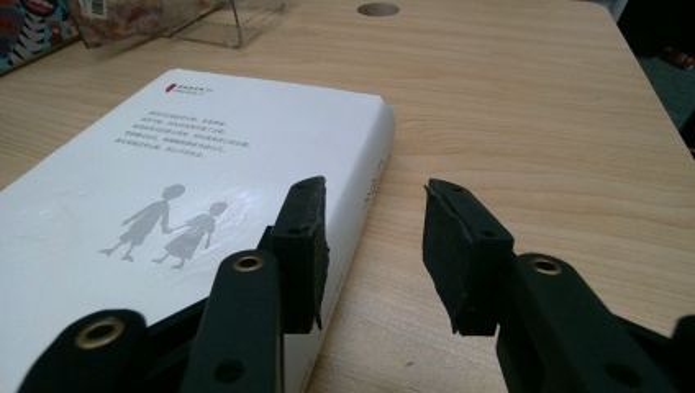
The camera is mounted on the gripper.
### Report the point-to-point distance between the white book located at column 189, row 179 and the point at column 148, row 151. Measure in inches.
1.3 in

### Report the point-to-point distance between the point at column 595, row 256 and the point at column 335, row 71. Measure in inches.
9.2 in

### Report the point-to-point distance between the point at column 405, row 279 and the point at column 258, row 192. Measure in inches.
3.0 in

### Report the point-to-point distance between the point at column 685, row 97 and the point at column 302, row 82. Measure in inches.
76.1 in

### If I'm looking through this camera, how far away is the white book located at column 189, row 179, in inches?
6.1 in

